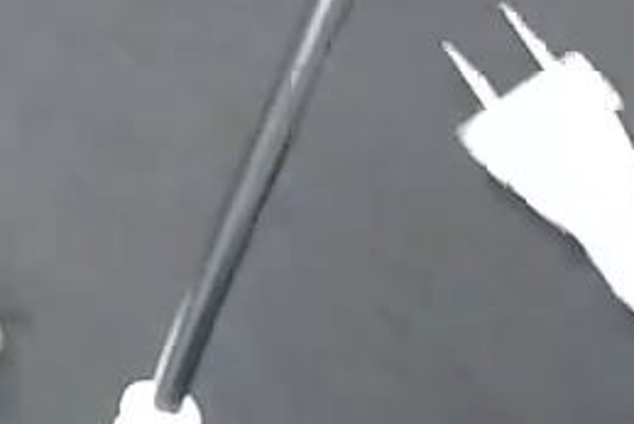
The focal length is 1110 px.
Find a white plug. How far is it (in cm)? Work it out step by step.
Position in the image: (547, 138)
Edge pixels: (532, 207), (618, 117)
Apparent size = √((618 − 532)² + (207 − 117)²) = 124 px
True size ≈ 2.3 cm
Depth = focal length × true size ÷ apparent size = 1110 × 2.3 ÷ 124 = 20.6 cm
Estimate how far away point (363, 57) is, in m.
0.220
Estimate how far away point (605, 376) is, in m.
0.198
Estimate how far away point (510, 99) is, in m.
0.211
